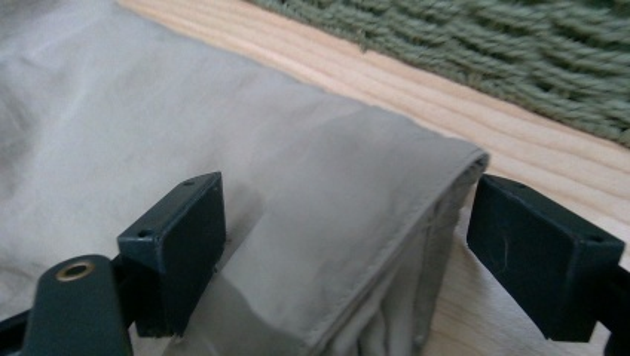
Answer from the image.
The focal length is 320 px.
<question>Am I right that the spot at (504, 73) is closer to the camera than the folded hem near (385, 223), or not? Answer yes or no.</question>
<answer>No</answer>
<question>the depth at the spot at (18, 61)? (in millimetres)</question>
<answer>141 millimetres</answer>
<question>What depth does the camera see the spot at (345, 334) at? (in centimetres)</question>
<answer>7.6 centimetres</answer>
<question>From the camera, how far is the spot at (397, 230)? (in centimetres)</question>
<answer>8.2 centimetres</answer>
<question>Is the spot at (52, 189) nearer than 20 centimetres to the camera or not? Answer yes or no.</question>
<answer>Yes</answer>
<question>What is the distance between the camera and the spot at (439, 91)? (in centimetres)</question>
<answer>13.4 centimetres</answer>
